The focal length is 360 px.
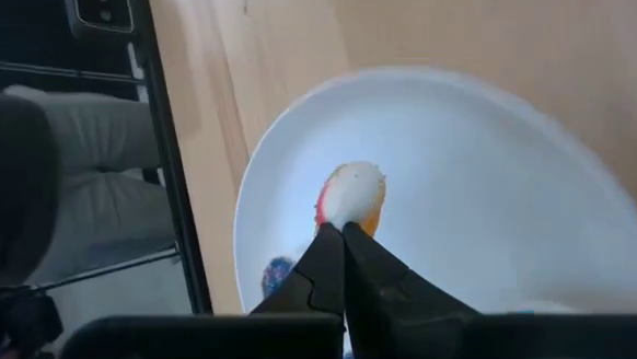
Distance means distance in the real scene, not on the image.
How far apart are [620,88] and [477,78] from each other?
0.04 meters

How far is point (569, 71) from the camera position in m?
0.12

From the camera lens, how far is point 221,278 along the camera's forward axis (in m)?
0.28

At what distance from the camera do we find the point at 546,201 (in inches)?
4.78

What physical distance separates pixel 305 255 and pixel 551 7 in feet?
0.40

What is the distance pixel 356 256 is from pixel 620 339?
51mm

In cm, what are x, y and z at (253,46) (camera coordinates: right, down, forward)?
(-4.3, -8.7, 22.9)

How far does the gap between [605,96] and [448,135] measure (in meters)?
0.05

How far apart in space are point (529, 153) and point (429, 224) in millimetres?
46

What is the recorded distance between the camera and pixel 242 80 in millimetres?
240

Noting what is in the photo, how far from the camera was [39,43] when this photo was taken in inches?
61.97

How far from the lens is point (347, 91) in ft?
0.53

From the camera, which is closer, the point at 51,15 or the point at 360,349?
the point at 360,349

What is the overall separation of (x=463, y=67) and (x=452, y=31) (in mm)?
16

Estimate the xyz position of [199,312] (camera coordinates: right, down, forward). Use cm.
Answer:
(-10.5, 11.7, 30.3)

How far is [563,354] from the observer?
0.04 metres

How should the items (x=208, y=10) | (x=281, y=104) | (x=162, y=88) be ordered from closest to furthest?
(x=281, y=104) → (x=208, y=10) → (x=162, y=88)

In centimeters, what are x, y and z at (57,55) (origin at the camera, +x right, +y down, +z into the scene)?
(-124.7, -59.3, 162.1)

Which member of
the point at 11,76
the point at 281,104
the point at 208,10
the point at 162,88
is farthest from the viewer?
the point at 11,76

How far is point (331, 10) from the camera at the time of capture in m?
0.19

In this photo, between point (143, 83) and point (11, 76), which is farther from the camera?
point (11, 76)

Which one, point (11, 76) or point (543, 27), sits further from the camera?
point (11, 76)

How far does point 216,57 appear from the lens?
0.843 feet
